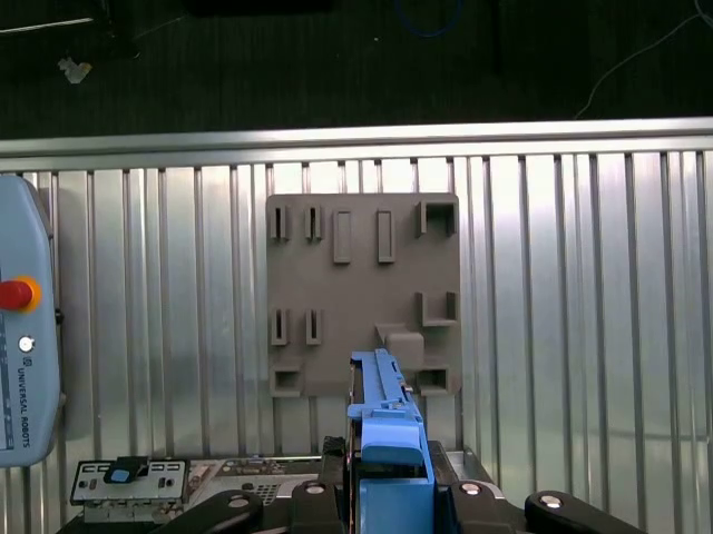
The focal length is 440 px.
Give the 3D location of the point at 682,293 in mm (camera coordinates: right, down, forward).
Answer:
(364, 23, 487)

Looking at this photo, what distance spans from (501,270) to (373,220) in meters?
0.15

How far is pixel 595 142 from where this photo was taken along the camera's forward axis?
48.3 centimetres

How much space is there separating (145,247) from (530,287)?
0.43 metres

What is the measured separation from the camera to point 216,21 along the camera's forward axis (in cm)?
129.6

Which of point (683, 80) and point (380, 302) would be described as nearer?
point (380, 302)

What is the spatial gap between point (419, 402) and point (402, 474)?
1.226 feet

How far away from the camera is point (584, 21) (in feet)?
4.31

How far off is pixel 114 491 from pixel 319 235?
0.28m

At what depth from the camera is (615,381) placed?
485 millimetres

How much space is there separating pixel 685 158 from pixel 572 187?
0.13 m

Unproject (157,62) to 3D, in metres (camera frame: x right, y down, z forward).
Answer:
(-0.590, -0.622, 1.293)

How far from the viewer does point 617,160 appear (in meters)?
0.49

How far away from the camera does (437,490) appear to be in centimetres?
11.7

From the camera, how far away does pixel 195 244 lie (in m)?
0.48

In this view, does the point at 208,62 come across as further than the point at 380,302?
Yes

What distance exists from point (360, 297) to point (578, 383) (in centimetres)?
26.1

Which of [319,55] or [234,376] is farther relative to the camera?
[319,55]

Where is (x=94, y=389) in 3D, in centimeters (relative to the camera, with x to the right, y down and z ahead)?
(-28.8, 12.9, 47.9)

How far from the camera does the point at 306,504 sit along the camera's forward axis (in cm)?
10.0

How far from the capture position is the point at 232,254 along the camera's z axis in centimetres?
48.0
